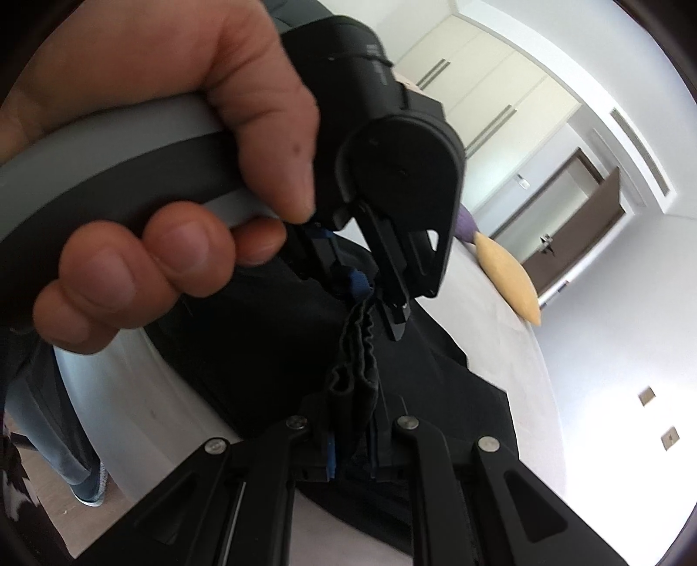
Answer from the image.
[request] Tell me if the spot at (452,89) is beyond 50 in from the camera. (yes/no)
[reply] yes
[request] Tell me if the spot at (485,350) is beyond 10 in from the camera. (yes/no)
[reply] yes
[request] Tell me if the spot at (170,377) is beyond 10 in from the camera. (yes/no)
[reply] no
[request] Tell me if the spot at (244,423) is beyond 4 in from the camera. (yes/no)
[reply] yes
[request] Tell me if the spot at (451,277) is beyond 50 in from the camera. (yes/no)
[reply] no
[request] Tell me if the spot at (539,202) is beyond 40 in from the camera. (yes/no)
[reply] yes
